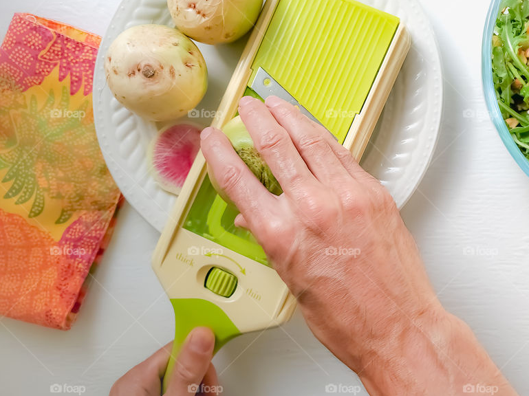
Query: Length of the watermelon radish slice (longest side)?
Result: 5.3 centimeters
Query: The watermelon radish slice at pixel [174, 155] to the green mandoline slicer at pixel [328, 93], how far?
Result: 13.2 centimeters
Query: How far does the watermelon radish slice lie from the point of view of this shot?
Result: 51.7 centimeters
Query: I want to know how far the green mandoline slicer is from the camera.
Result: 48.1 centimeters
